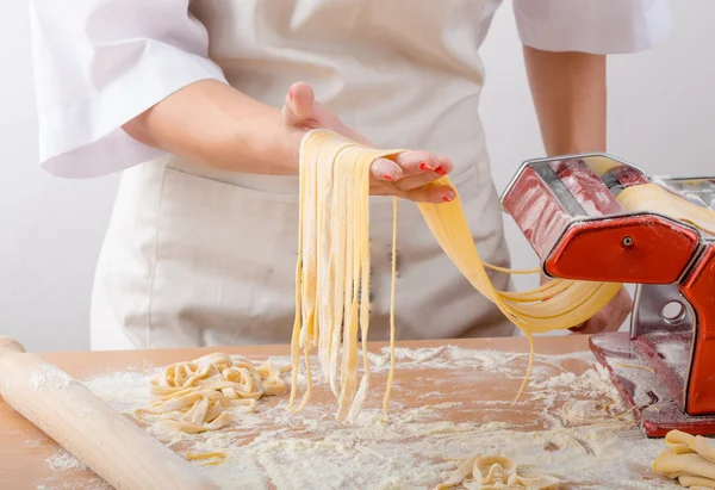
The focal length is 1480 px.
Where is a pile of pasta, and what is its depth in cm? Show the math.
Pixel: (210, 391)
Edges: (135, 411), (288, 368)
Span in the image = sqrt((288 - 135)**2 + (411 - 368)**2) = 159 px
True span ~ 16.0 cm
Depth = focal length * true span / span in the image = 1480 * 16.0 / 159 = 148.9 cm
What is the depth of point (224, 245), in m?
1.669
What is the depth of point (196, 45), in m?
1.598
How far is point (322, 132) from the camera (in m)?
1.307
